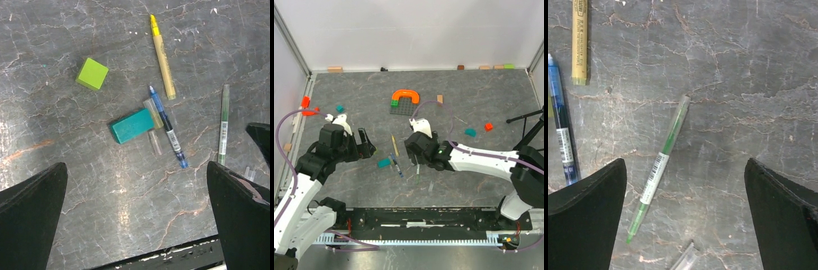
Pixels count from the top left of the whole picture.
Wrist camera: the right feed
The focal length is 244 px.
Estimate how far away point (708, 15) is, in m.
0.20
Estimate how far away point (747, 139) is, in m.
0.22
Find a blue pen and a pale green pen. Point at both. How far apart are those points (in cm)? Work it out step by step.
Blue pen: pixel (561, 135), depth ≈ 20.6 cm
Pale green pen: pixel (661, 160), depth ≈ 21.4 cm
Gap across the image ≈ 8.8 cm
Depth gap = 21.4 − 20.6 = 0.8 cm
Total distance = √(gap across the image² + depth gap²) = √(8.8² + 0.8²) = 8.8 cm
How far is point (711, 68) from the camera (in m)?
0.21
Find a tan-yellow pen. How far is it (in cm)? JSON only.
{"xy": [579, 39], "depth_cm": 19.5}
